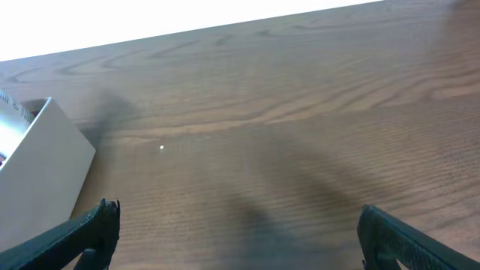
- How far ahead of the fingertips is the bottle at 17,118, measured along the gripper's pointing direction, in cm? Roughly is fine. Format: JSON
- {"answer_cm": 14}
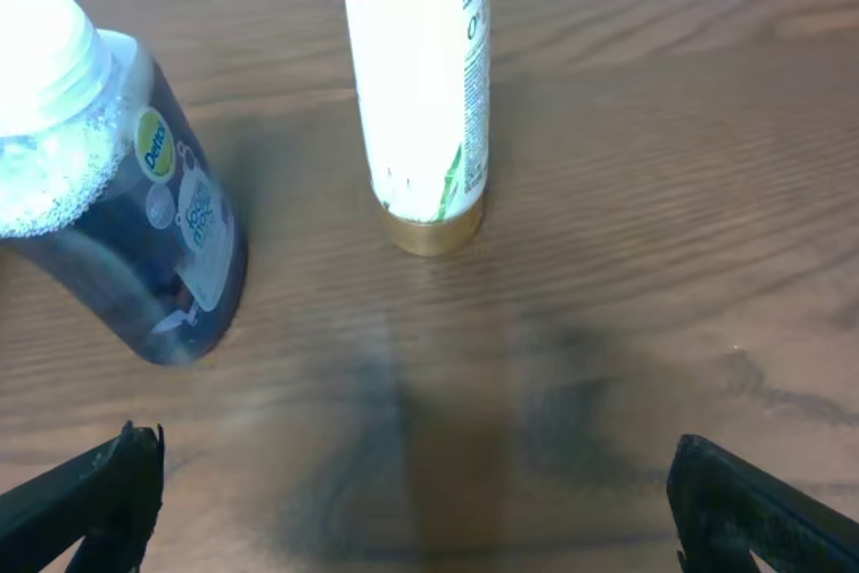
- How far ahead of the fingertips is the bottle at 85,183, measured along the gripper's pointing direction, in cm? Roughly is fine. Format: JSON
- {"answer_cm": 6}
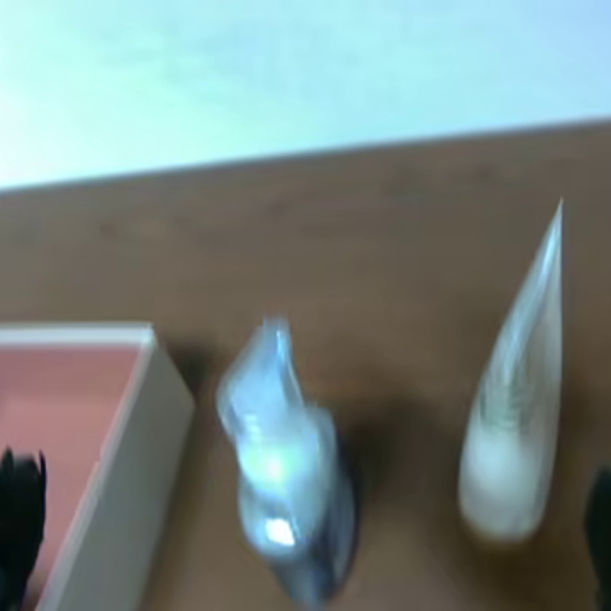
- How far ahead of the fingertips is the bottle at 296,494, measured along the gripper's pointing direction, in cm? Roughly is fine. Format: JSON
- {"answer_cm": 13}
